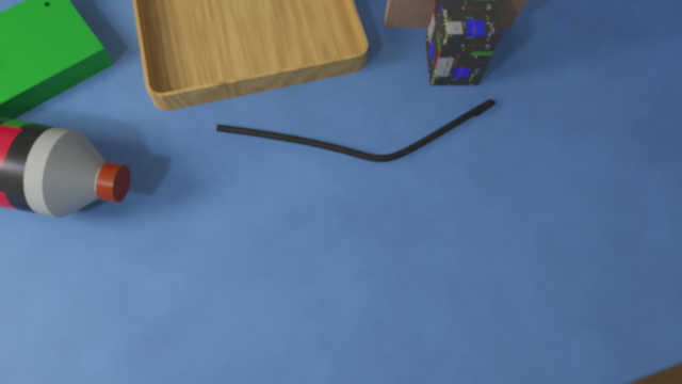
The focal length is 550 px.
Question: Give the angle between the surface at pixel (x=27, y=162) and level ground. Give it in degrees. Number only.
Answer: 15

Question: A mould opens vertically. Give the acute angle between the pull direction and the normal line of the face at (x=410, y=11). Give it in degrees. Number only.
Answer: 79

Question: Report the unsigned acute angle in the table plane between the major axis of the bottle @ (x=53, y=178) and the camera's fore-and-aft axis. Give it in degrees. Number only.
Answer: 84

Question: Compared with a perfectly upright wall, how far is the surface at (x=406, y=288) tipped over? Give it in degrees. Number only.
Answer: 90

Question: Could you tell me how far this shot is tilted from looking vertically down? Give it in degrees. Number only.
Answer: 23

